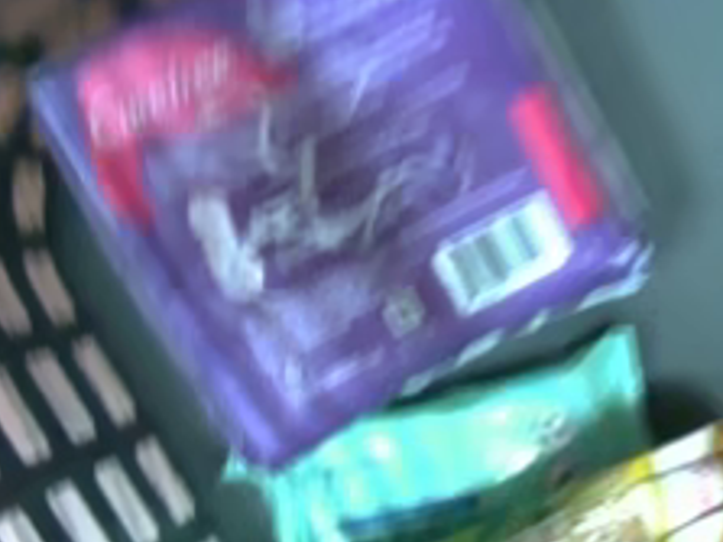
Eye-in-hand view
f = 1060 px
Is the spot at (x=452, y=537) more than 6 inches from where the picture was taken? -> Yes.
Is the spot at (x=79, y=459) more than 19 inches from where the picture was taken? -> No.
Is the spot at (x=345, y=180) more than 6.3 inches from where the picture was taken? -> Yes.
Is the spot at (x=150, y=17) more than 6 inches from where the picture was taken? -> Yes.
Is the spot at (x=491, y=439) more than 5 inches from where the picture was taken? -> Yes.
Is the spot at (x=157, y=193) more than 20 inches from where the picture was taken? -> No.
